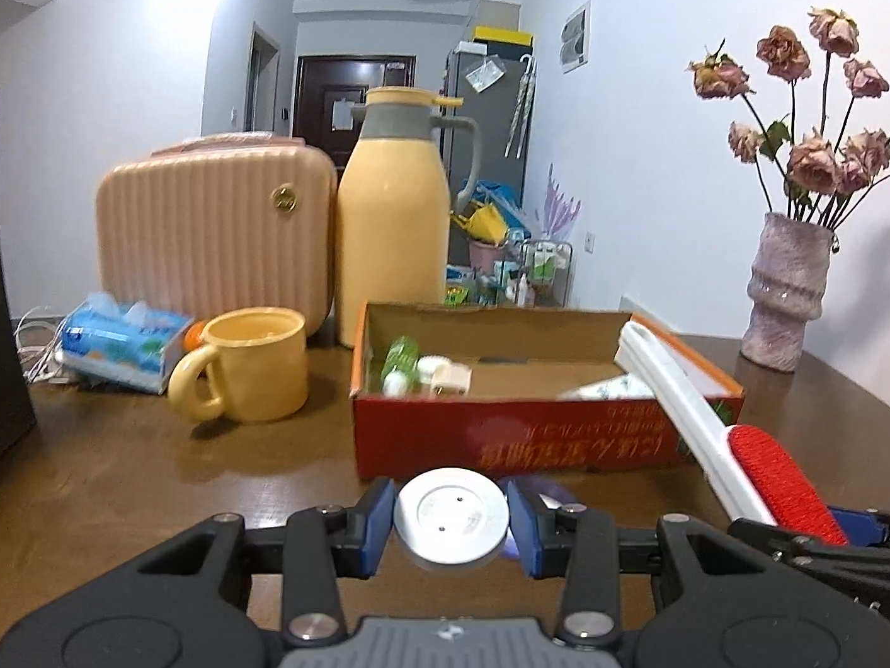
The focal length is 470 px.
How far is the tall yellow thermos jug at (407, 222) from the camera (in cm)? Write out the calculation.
True size ≈ 13.2 cm
Opposite edges: (337, 209), (448, 230)
Size in the image = √((448 - 337)² + (230 - 209)²) = 113 px
Depth = focal length × true size / size in the image = 470 × 13.2 / 113 = 54.9 cm
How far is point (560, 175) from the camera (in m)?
2.252
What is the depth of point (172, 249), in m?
0.463
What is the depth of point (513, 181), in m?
2.929
